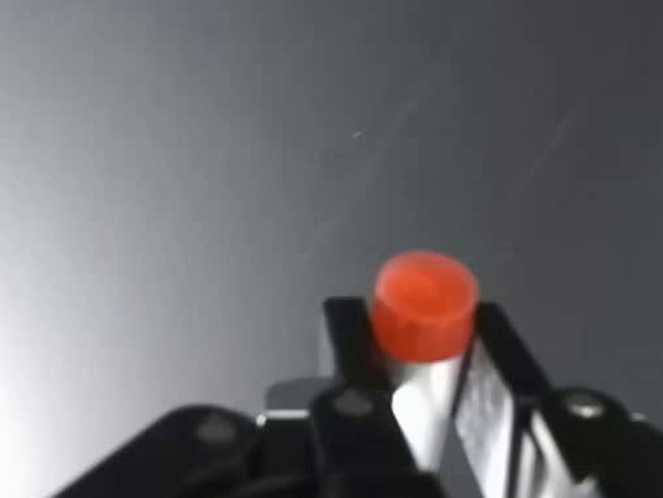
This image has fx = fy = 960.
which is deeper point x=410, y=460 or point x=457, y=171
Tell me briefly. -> Point x=457, y=171, I'd say.
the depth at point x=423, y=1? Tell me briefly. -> Close to 14.4 inches.
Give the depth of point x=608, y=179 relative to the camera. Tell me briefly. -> Around 15.8 inches.
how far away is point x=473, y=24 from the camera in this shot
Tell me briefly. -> The depth is 14.6 inches.
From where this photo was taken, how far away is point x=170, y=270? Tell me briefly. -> 15.1 inches from the camera.
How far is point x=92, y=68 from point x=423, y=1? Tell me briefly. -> Somewhere around 4.9 inches.
